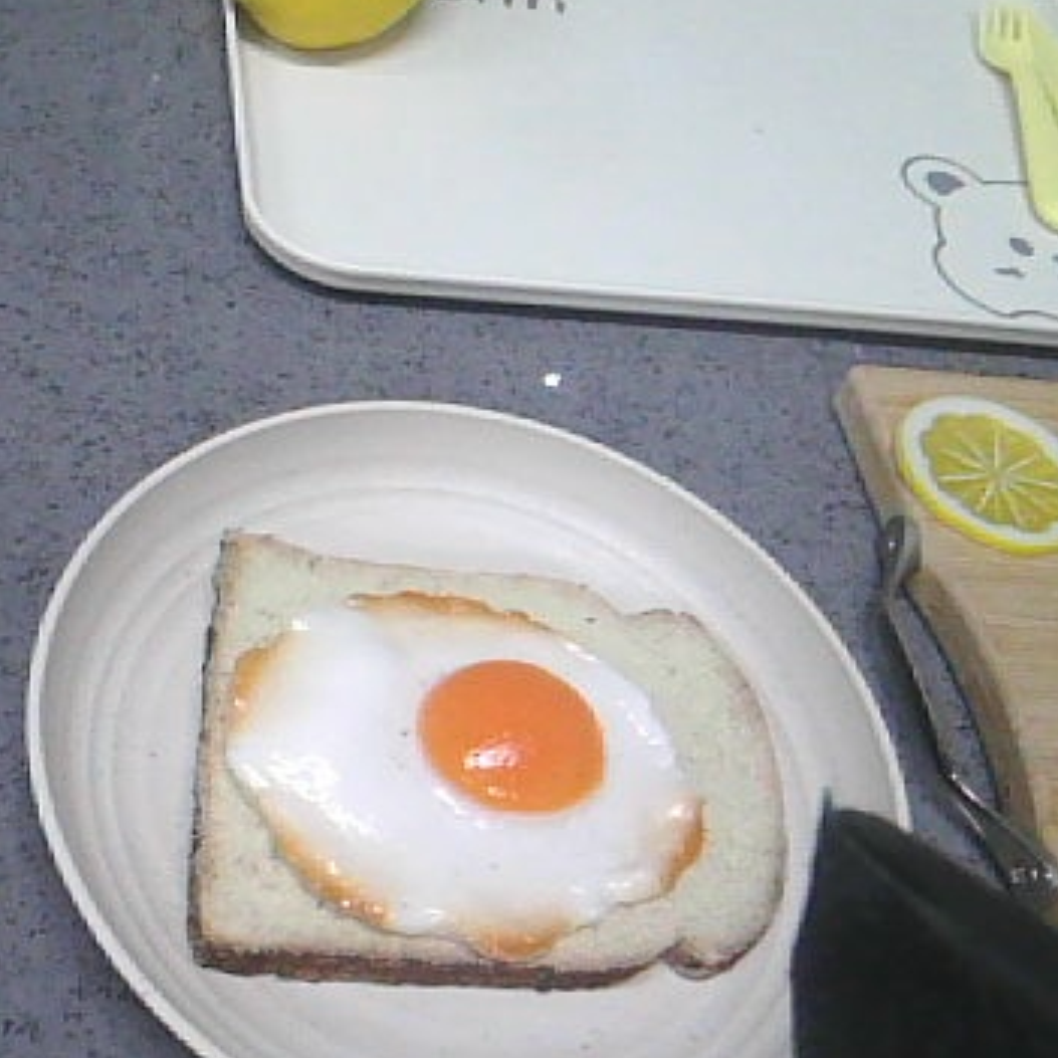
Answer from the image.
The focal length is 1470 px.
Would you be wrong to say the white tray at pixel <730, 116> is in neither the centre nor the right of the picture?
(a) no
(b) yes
b
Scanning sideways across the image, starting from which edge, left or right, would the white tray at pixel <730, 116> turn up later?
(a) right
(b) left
b
